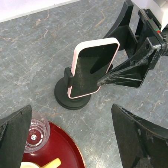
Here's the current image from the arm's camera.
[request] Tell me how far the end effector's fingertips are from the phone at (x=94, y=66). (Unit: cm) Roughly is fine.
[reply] 13 cm.
